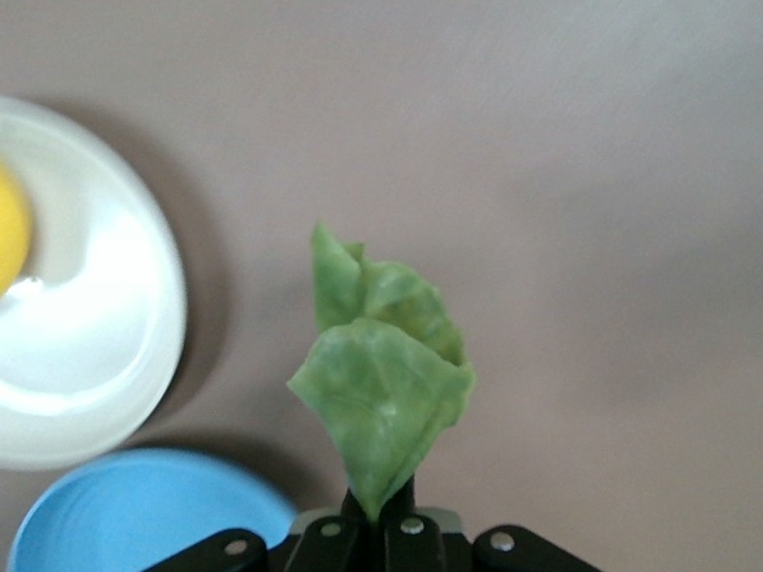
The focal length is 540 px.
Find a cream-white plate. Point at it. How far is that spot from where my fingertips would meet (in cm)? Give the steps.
Where the fingertips would meet: at (385, 480), depth ~ 16.4 cm
Cream-white plate: at (75, 352), depth ~ 30.9 cm
Forward = object depth - fingertip depth = 30.9 - 16.4 = 14.5 cm
Right of the fingertips ~ -18.8 cm
Down from the fingertips ~ -2.0 cm
Total distance = sqrt(forward**2 + right**2 + down**2) = sqrt(14.5**2 + (-18.8)**2 + (-2.0)**2) = 23.8 cm
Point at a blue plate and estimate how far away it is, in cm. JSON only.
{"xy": [131, 508], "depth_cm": 33.6}
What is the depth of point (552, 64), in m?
0.270
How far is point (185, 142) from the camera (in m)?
0.287
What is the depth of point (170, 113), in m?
0.284
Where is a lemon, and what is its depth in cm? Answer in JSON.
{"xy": [2, 212], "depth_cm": 27.5}
